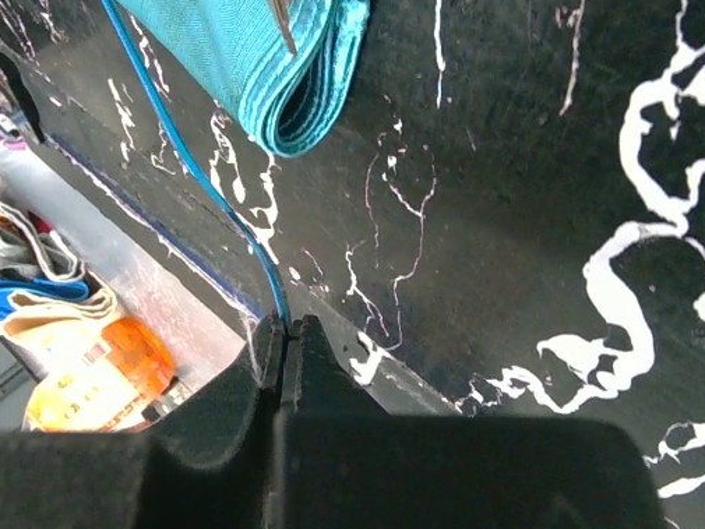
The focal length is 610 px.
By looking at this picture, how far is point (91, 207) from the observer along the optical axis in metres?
0.448

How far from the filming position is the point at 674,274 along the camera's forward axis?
123 millimetres

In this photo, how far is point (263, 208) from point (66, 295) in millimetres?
512

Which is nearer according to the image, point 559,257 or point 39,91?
point 559,257

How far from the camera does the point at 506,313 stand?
17.1 cm

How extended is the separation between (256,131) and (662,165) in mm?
90

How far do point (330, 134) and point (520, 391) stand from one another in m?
0.100

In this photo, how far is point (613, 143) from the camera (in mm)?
113

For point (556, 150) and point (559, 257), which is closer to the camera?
point (556, 150)

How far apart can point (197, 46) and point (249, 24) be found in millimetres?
29

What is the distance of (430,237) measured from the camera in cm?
17.2

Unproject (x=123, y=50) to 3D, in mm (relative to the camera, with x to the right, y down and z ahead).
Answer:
(-89, -83, 229)

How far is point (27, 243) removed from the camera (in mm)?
661

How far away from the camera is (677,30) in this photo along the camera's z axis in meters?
0.092

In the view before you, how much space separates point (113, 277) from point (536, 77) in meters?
0.549

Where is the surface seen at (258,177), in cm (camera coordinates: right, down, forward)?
(-3.5, -3.2, 22.1)

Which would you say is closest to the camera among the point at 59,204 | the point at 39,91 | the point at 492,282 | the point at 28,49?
the point at 492,282

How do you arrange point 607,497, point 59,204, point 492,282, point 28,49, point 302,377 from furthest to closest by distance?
1. point 59,204
2. point 28,49
3. point 492,282
4. point 302,377
5. point 607,497

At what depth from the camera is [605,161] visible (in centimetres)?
11.7

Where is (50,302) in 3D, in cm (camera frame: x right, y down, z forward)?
(-33.2, 4.2, 64.7)

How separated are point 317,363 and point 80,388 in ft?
1.984

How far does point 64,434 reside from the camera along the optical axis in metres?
0.032

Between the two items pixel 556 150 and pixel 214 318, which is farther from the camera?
pixel 214 318
